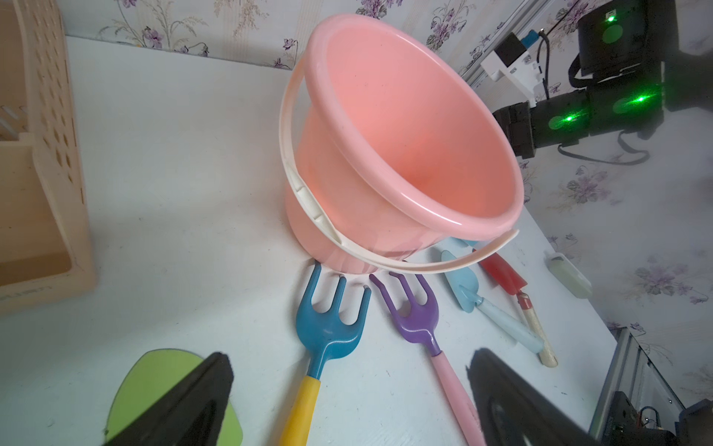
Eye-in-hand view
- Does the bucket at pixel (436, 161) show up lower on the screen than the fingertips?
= No.
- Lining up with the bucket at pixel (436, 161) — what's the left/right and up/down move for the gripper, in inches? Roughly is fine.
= right: 4, up: 0
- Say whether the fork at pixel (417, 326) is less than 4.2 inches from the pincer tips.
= No.
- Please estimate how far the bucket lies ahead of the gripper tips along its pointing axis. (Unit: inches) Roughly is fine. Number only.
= 10
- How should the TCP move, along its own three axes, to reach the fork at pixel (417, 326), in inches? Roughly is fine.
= right: 3, down: 6, forward: 6
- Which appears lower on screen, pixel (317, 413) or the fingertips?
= Pixel (317, 413).
